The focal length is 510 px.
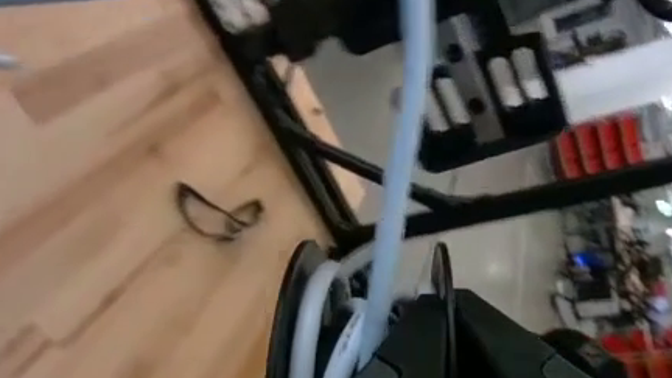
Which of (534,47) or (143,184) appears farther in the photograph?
(143,184)

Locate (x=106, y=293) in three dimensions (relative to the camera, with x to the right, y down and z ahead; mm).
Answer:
(-229, 106, 528)

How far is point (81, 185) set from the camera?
54.1cm

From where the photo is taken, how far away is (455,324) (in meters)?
0.085

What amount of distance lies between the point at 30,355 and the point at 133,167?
8.81 inches

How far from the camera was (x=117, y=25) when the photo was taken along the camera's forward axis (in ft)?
2.095

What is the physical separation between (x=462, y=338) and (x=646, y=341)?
5.602m

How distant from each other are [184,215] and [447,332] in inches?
23.39

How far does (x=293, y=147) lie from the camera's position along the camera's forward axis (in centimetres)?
84.4

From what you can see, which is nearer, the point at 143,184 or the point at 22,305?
the point at 22,305

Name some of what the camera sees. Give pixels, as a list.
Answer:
- reel [305,330]

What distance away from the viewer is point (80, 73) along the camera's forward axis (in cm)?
57.8

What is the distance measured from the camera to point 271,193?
0.792m

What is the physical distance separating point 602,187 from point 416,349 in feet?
2.342

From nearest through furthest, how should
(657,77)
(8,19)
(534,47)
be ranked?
(534,47)
(8,19)
(657,77)

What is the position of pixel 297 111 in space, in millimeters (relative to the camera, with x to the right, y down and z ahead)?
(-61, -130, 877)

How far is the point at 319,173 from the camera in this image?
0.896 meters

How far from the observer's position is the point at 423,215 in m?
0.824
